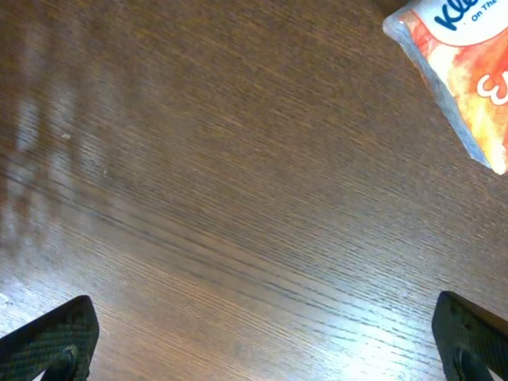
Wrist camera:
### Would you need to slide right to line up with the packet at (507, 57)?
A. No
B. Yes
B

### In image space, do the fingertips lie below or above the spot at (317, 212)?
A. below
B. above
A

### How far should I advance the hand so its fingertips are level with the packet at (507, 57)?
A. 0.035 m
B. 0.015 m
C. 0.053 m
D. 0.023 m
C

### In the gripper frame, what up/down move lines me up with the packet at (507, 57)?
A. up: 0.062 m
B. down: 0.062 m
A

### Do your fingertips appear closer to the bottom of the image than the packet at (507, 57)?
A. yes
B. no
A

